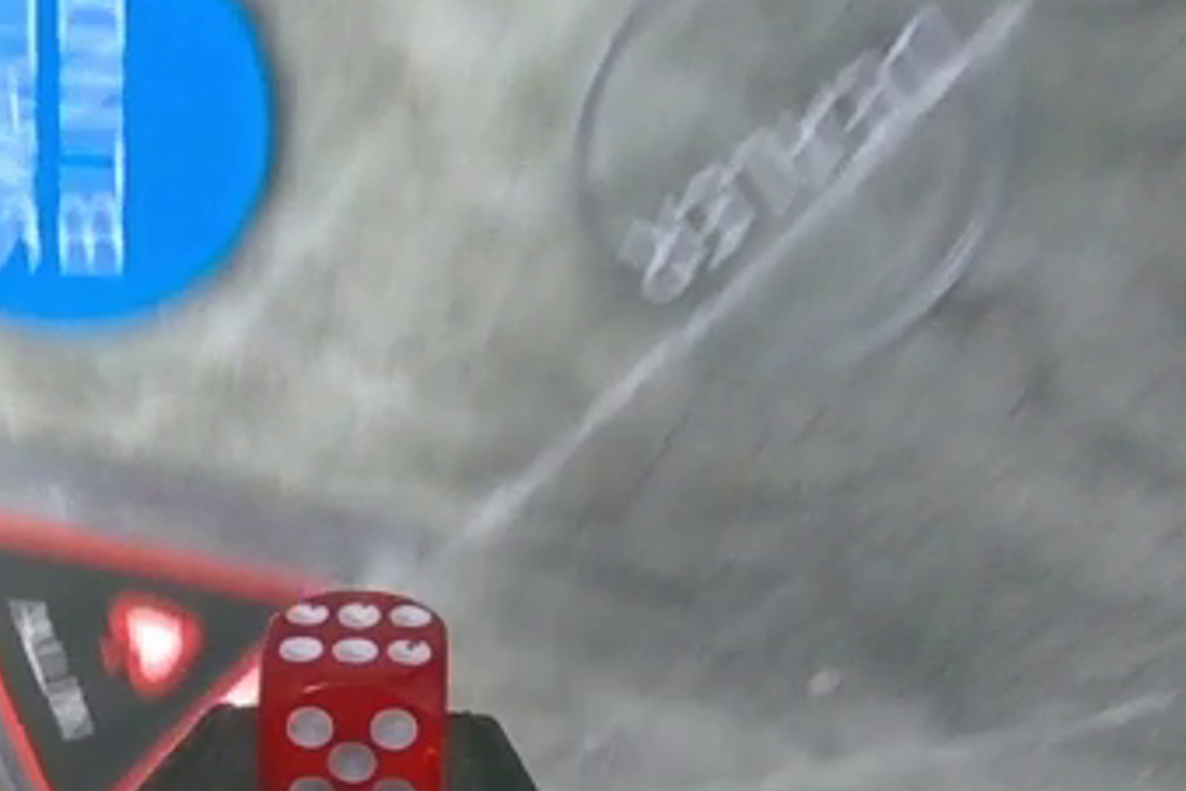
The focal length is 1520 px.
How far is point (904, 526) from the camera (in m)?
0.20
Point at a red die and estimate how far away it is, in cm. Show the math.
Pixel: (355, 677)
Edge pixels: (260, 712), (446, 712)
Apparent span = 446 − 260 = 186 px
Actual span ≈ 1.7 cm
Distance from the camera = focal length × actual span / apparent span = 1520 × 1.7 / 186 = 13.9 cm
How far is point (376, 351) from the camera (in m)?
0.19
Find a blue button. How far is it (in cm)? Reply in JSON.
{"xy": [57, 120], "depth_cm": 17.5}
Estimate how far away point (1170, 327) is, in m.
0.19
